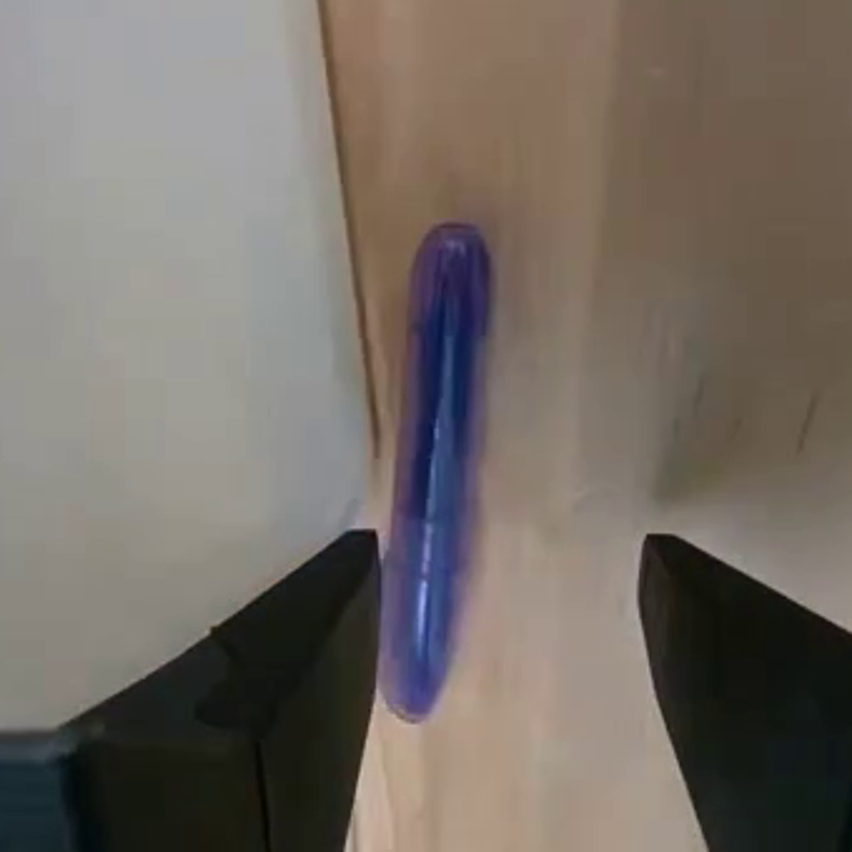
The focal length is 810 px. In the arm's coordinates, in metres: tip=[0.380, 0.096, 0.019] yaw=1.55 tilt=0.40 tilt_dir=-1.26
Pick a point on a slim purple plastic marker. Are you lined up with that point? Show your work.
Slim purple plastic marker: at (432, 467)
Spot straight below the gripper: (557, 519)
Error right in the image: about -0.018 m
Error up in the image: about 0.008 m
Image right, in the arm's axes = (cos(yaw), sin(yaw)) = (cos(1.55), sin(1.55)) = (0.021, 1.000)
Image up, in the arm's axes = (-sin(yaw), cos(yaw)) = (-1.000, 0.021)
Move = error right * image right + error up * image up = -0.018 * (0.021, 1.000) + 0.008 * (-1.000, 0.021) = (-0.008, -0.018) m
Goal = tip + move = (0.380, 0.096) + (-0.008, -0.018) = (0.372, 0.078) m
Length of the move = sqrt((-0.008)^2 + (-0.018)^2) = 0.01970 m
Lined up (within 0.02 m)? 0.01970 < 0.02, so yes
